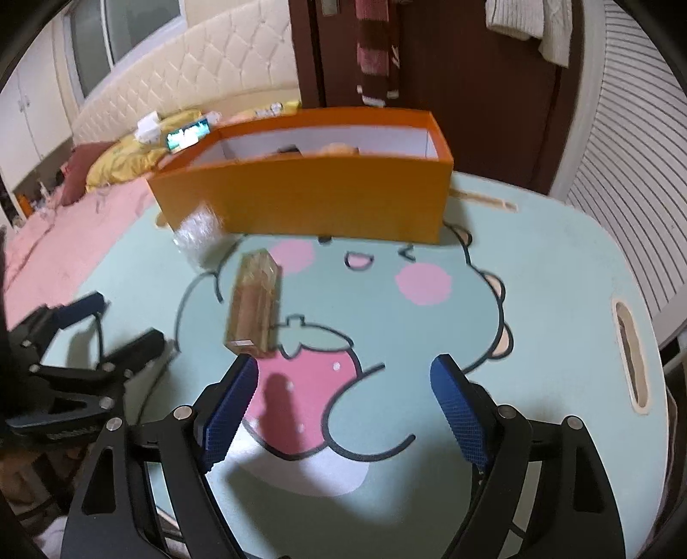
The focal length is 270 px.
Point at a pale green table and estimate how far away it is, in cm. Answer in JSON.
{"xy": [537, 267], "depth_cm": 16.4}
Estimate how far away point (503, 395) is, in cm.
11.1
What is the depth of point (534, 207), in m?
0.215
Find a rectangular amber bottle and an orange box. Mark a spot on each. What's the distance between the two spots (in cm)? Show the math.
Rectangular amber bottle: pixel (253, 301), depth ≈ 14.2 cm
Orange box: pixel (309, 202), depth ≈ 16.9 cm
Gap in the image plane ≈ 7.0 cm
Depth gap = 16.9 − 14.2 = 2.7 cm
Total distance = √(gap in the image plane² + depth gap²) = √(7.0² + 2.7²) = 7.5 cm
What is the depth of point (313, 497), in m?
0.089
